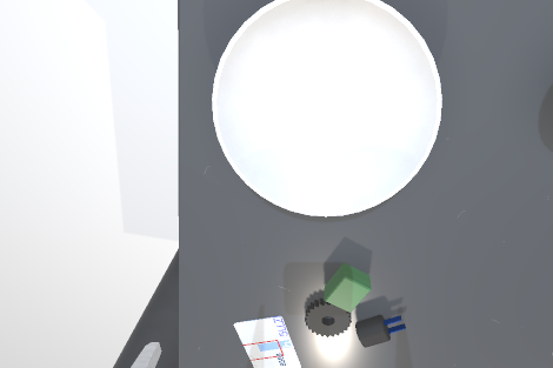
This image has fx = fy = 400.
The horizontal offset in the image from the tool tip to the plug is 1.8 inches to the right.
The lateral shift required before the jaws line up with the gear is 0.2 inches to the left.
Measured against the claw, the card lies left.
Between the bowl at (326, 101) and the block at (347, 287), the closer to the fingers is the bowl.
The left-right offset of point (224, 268) with respect to the end effector is 4.1 inches to the left.
